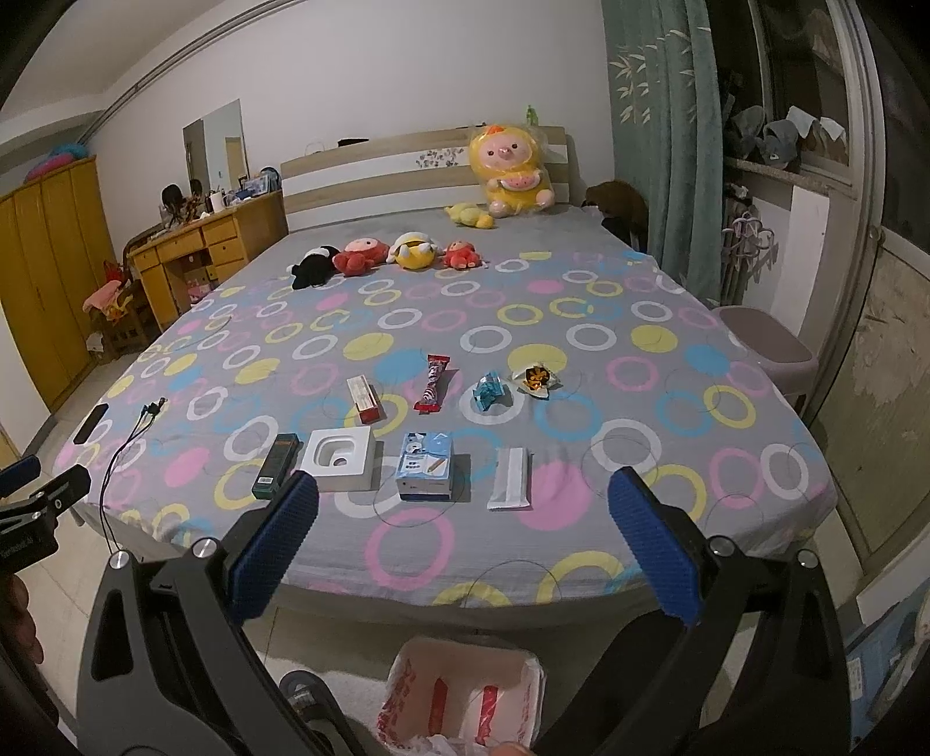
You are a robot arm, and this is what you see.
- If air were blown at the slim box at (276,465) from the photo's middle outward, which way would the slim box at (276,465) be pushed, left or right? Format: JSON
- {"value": "left"}
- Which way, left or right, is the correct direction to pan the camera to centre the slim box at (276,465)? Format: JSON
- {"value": "left"}
